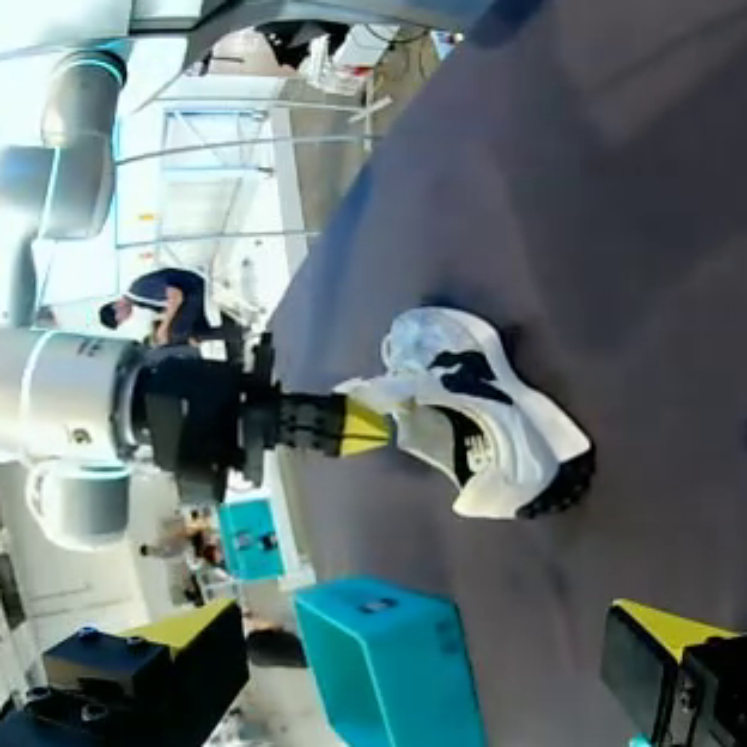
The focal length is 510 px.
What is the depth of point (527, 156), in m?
0.426
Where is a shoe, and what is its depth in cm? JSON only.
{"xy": [518, 460], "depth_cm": 40.6}
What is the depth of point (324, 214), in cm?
272.8
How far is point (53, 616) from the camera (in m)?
5.122
